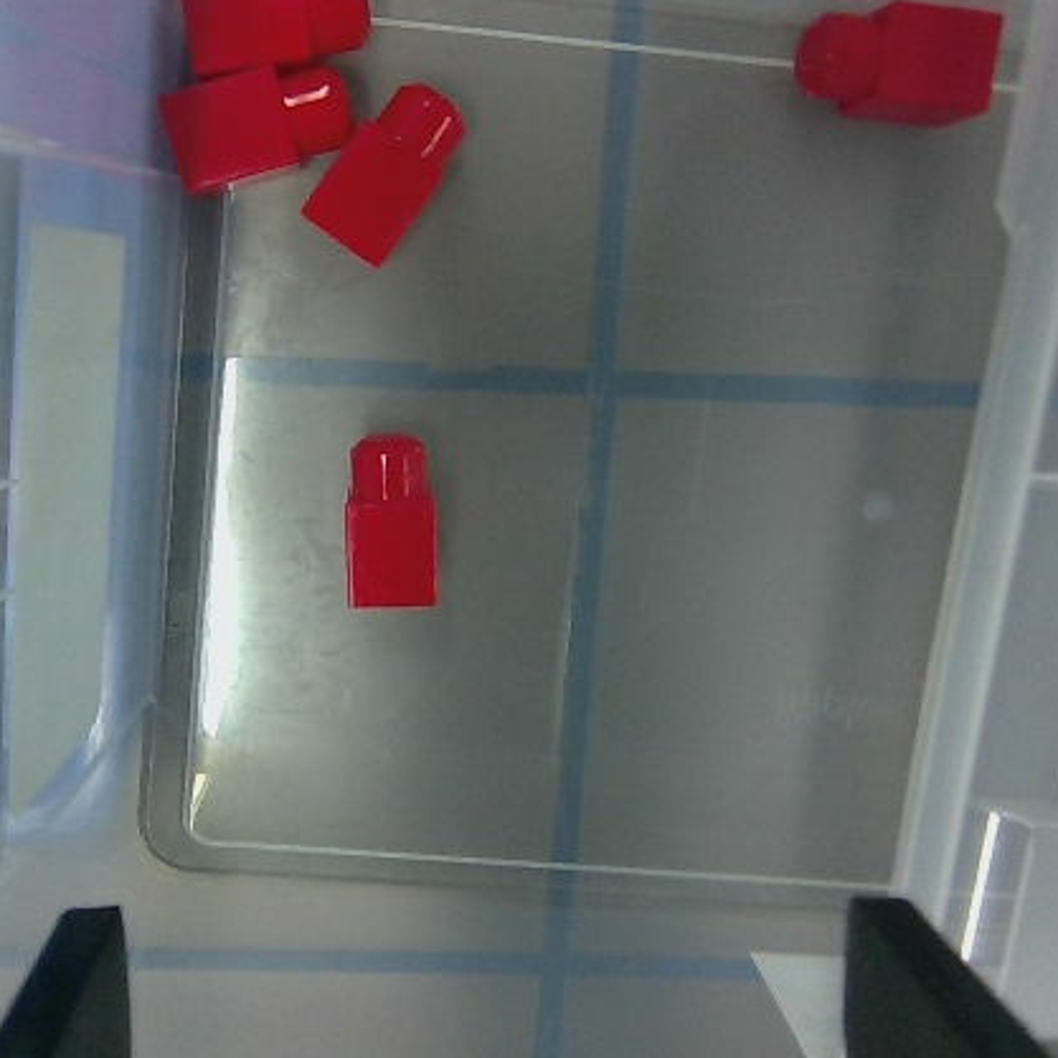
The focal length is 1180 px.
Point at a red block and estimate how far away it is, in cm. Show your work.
Position in the image: (914, 62)
Endpoints: (796, 49), (993, 73)
Apparent span = sqrt((993 - 796)^2 + (73 - 49)^2) = 198 px
Actual span: about 6.1 cm
Depth = focal length * actual span / apparent span = 1180 * 6.1 / 198 = 36.4 cm
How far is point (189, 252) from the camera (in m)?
0.41
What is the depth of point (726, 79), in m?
0.41
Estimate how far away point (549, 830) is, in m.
0.46
